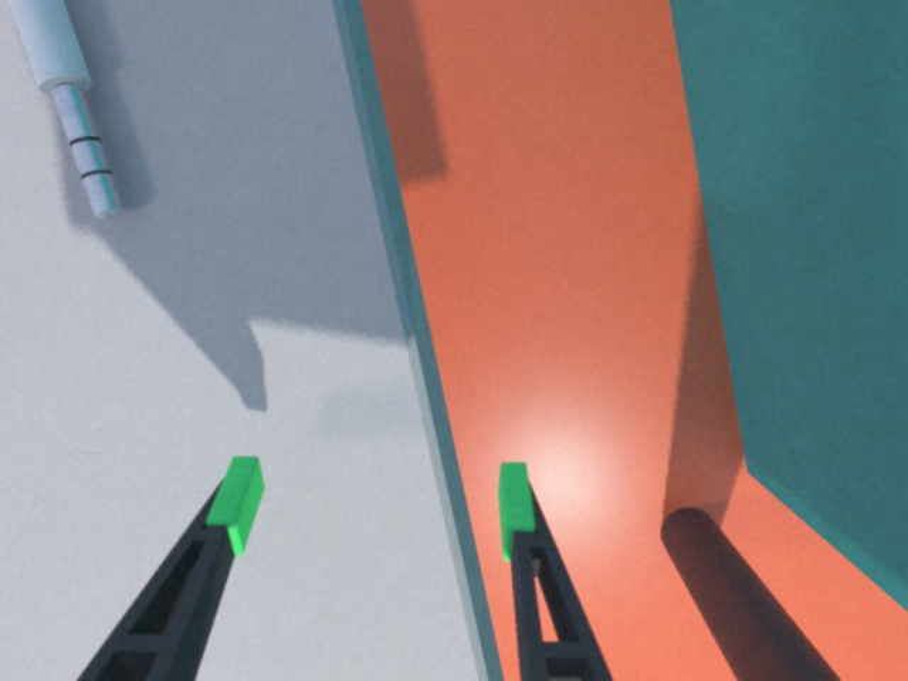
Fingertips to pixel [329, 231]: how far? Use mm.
about 56 millimeters
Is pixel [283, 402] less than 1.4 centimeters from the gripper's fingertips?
nope
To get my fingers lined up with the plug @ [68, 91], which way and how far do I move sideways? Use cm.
6.8 centimeters left
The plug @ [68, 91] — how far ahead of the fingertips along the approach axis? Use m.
about 0.048 meters
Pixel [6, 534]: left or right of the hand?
left
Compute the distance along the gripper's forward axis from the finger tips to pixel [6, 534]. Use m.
about 0.009 meters
